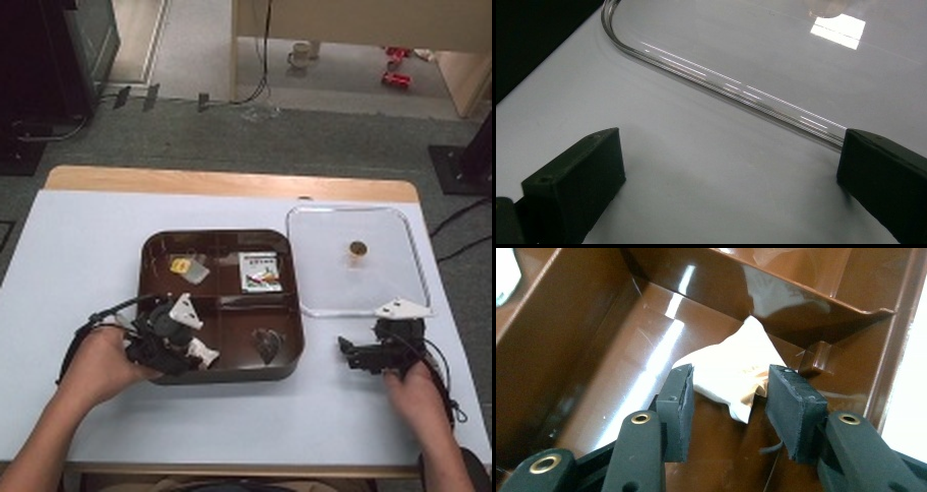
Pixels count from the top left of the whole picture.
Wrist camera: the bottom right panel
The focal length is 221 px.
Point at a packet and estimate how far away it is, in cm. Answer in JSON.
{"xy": [735, 374], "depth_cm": 10.2}
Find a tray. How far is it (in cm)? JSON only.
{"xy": [573, 350], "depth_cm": 11.3}
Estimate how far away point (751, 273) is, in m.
0.091
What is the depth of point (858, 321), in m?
0.088
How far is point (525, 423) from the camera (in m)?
0.105
